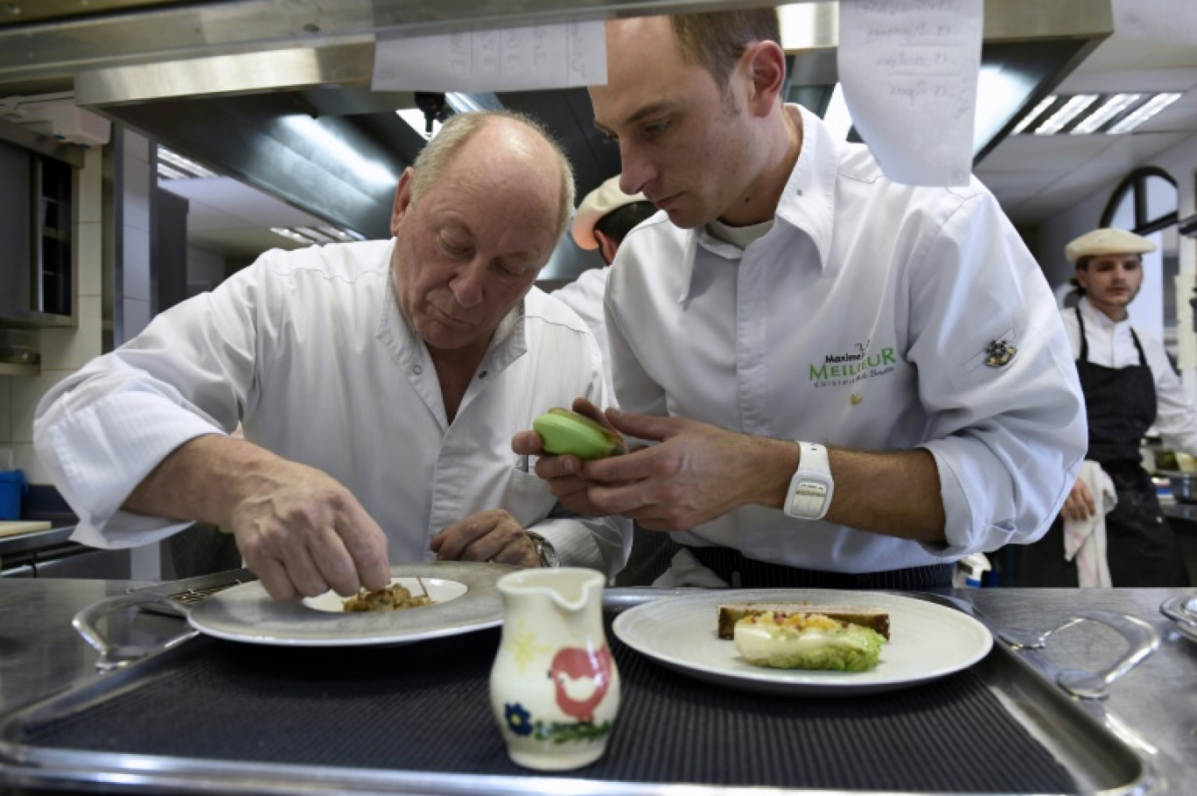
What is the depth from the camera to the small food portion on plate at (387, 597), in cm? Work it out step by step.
Opposite edges: (342, 603), (428, 593)
True span parallel to the image plane ≈ 10.5 cm
Apparent span = √((428 − 342)² + (603 − 593)²) = 87 px
Focal length ≈ 920 px
Distance from the camera = focal length × true span / apparent span = 920 × 10.5 / 87 = 111.0 cm
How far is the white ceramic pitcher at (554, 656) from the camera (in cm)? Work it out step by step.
Opposite edges: (555, 567), (554, 771)
True span parallel to the image plane ≈ 14.9 cm
Apparent span = √((555 − 554)² + (771 − 567)²) = 204 px
Distance from the camera = focal length × true span / apparent span = 920 × 14.9 / 204 = 67.2 cm
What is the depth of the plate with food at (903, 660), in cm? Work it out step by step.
Opposite edges: (621, 641), (995, 641)
True span parallel to the image plane ≈ 38.1 cm
Apparent span = 995 − 621 = 374 px
Distance from the camera = focal length × true span / apparent span = 920 × 38.1 / 374 = 93.7 cm
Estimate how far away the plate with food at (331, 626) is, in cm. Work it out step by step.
Opposite edges: (187, 622), (500, 597)
True span parallel to the image plane ≈ 34.7 cm
Apparent span = √((500 − 187)² + (622 − 597)²) = 314 px
Distance from the camera = focal length × true span / apparent span = 920 × 34.7 / 314 = 101.7 cm
